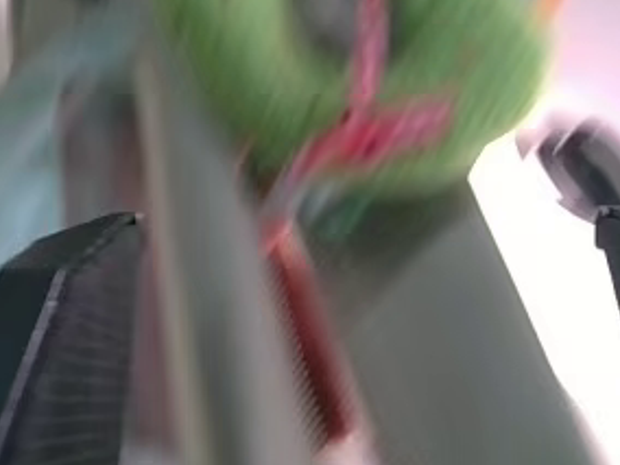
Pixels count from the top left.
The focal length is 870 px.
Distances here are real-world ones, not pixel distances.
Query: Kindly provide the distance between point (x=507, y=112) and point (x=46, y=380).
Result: Roughly 0.09 m
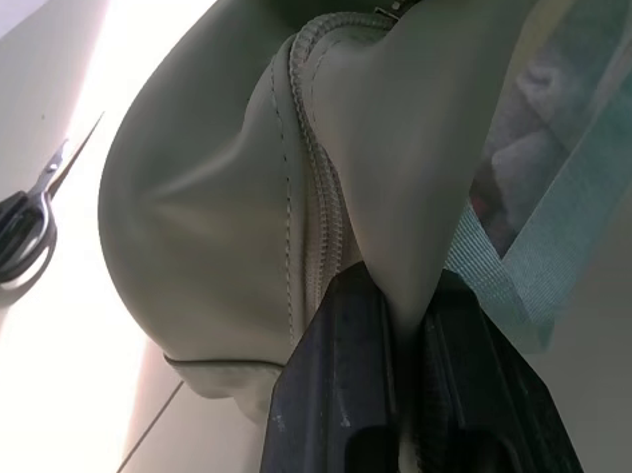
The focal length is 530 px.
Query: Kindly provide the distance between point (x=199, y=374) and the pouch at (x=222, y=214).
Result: Roughly 0.06 m
